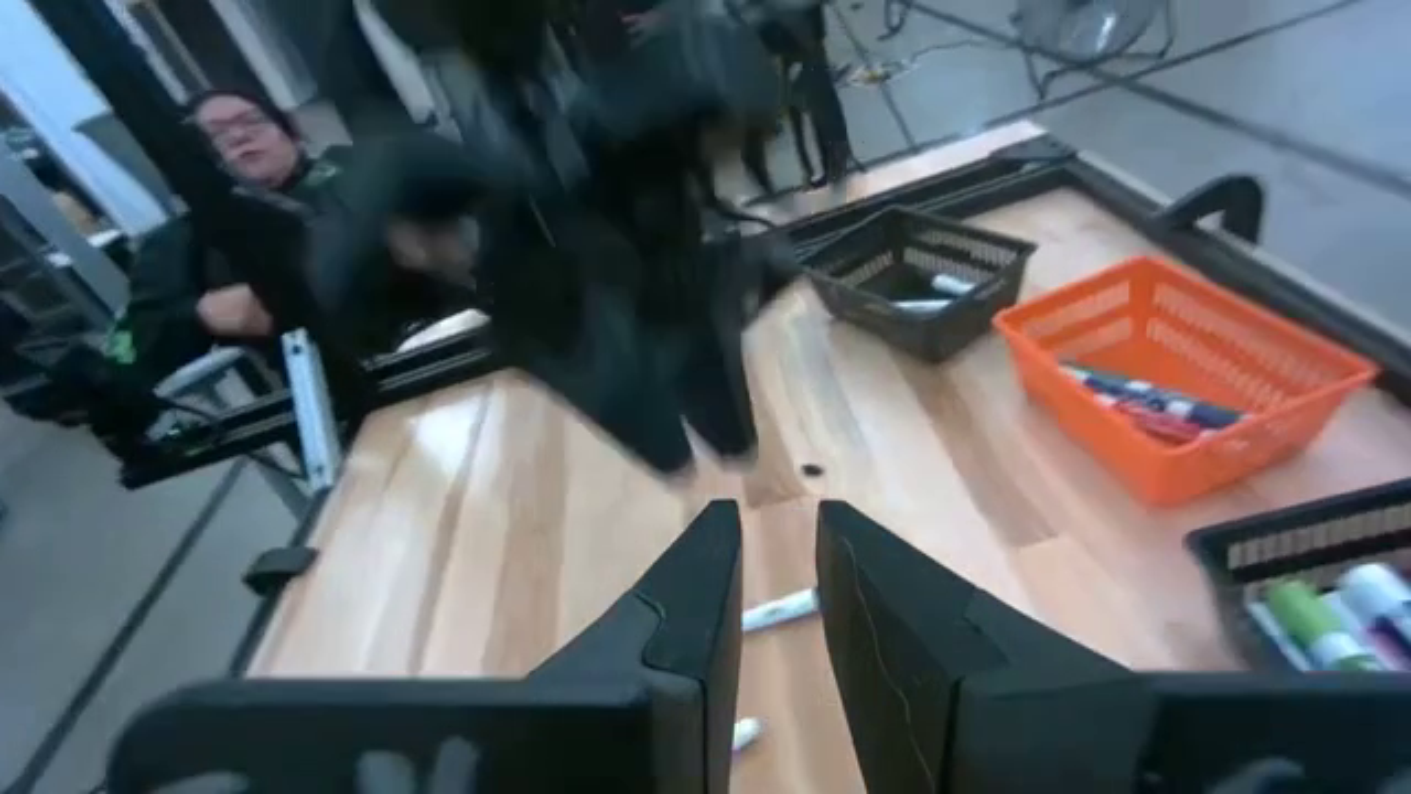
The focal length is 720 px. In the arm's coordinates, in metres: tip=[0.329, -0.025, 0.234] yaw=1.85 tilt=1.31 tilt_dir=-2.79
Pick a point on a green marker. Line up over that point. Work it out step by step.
Green marker: at (1334, 651)
Going straight down, the gripper lands: below the picture
Gap right in the picture ≈ 0.184 m
Gap up in the picture ≈ 0.088 m
Picture right, in the arm's axes = (cos(yaw), sin(yaw)) = (cos(1.85), sin(1.85)) = (-0.276, 0.961)
Picture up, in the arm's axes = (-sin(yaw), cos(yaw)) = (-0.961, -0.276)
Move = gap right × picture right + gap up × picture up = 0.184 × (-0.276, 0.961) + 0.088 × (-0.961, -0.276) = (-0.135, 0.153) m
Goal = tip + move = (0.329, -0.025) + (-0.135, 0.153) = (0.194, 0.128) m
Distance to move = √((-0.135)² + 0.153²) = 0.204 m
Lined up before the move (within 0.02 m)? 0.204 ≥ 0.02, so no
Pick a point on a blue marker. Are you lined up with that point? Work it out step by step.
Blue marker: at (1158, 398)
Going straight down, the gripper lands: below the picture
Gap right in the picture ≈ 0.202 m
Gap up in the picture ≈ 0.257 m
Picture right, in the arm's axes = (cos(yaw), sin(yaw)) = (cos(1.85), sin(1.85)) = (-0.276, 0.961)
Picture up, in the arm's axes = (-sin(yaw), cos(yaw)) = (-0.961, -0.276)
Move = gap right × picture right + gap up × picture up = 0.202 × (-0.276, 0.961) + 0.257 × (-0.961, -0.276) = (-0.303, 0.123) m
Goal = tip + move = (0.329, -0.025) + (-0.303, 0.123) = (0.026, 0.098) m
Distance to move = √((-0.303)² + 0.123²) = 0.327 m
Lined up (within 0.02 m)? 0.327 ≥ 0.02, so no
